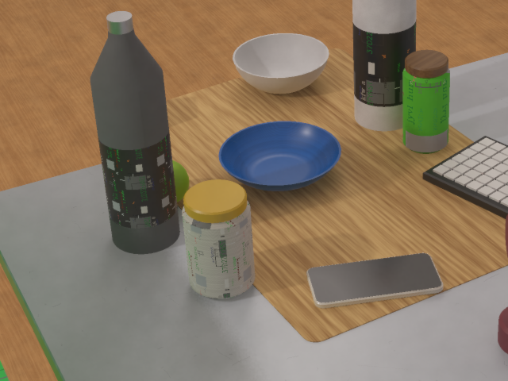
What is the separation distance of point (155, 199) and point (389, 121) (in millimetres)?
415

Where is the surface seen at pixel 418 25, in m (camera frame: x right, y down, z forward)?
(0.437, -0.437, 3.532)

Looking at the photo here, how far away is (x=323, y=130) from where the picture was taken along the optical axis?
184.9cm

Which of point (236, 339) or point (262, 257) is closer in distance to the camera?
point (236, 339)

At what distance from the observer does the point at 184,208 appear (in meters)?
1.56

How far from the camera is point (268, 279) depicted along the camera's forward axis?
5.341ft

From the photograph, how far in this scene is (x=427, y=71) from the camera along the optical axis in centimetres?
177.3

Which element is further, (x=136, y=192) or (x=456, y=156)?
(x=456, y=156)

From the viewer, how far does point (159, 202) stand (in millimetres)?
1657

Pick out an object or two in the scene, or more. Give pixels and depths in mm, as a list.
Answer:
- bottle (134, 141): 1598 mm

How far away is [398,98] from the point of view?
6.165 feet

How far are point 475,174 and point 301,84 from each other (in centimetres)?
33.6

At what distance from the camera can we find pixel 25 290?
1.64 metres

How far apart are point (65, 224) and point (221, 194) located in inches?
11.39

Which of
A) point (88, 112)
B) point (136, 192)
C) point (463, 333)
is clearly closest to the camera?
point (463, 333)

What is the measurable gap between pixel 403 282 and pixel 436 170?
24.0 cm

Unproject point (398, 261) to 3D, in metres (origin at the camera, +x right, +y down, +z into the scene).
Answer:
(0.176, 0.087, 1.629)

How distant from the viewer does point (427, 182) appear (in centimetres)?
178.8
